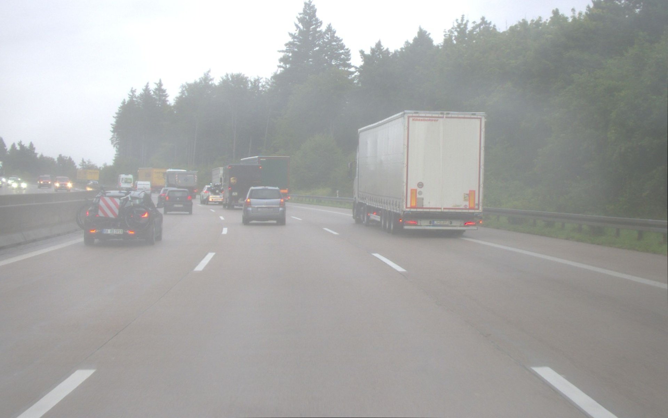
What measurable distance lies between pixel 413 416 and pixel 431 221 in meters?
28.6

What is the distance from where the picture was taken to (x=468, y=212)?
3662cm

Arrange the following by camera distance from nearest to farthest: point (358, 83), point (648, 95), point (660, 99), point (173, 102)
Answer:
point (173, 102)
point (358, 83)
point (660, 99)
point (648, 95)

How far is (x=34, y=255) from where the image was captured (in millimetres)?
26774

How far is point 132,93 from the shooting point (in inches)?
1120

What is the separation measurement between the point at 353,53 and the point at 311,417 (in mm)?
28957

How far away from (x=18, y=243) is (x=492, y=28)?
16.0 metres

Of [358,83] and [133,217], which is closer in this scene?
[133,217]

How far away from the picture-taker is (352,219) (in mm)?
36618

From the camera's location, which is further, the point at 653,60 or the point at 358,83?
the point at 653,60

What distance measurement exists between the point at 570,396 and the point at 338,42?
2817 cm

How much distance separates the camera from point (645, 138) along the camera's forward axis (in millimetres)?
44162

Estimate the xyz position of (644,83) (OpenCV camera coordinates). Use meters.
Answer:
(11.59, -4.46, 44.17)

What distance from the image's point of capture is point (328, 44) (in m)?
36.2

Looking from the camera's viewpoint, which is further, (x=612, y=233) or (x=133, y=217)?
(x=612, y=233)

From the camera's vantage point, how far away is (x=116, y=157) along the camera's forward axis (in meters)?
28.5

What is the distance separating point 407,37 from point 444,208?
5277mm

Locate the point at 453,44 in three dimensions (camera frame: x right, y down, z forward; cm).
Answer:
(370, -484, 3621)

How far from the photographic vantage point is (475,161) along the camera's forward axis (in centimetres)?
3659

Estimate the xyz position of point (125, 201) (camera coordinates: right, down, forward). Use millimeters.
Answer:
(-4917, -73, 28342)

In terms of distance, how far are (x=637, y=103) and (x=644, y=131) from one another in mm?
1108

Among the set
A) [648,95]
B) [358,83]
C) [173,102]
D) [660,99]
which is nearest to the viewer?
[173,102]

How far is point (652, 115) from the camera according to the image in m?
44.7
